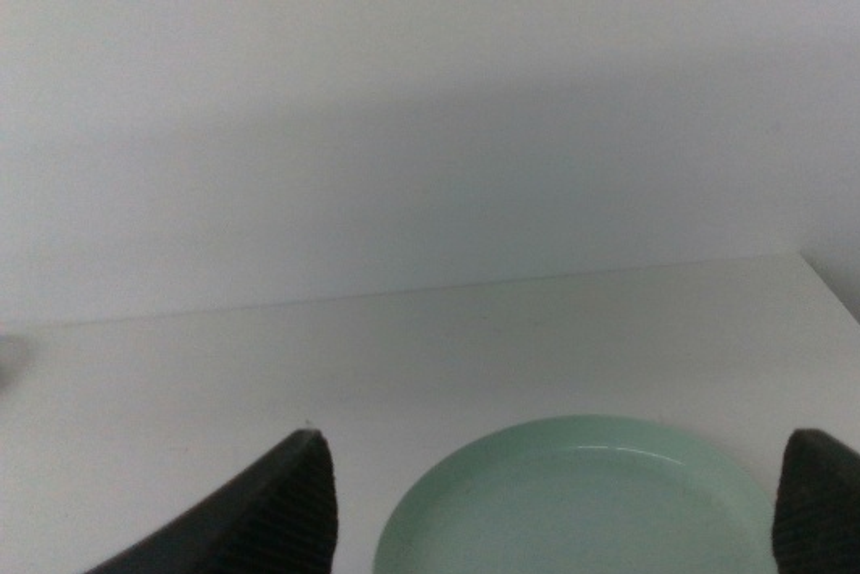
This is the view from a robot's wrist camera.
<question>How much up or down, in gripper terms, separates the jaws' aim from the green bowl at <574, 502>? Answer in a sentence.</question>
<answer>I'd say 16.0 centimetres down.</answer>
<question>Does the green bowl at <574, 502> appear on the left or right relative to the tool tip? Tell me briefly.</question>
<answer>right</answer>
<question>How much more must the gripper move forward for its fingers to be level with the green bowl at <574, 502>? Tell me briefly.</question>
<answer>21.9 centimetres ahead.</answer>
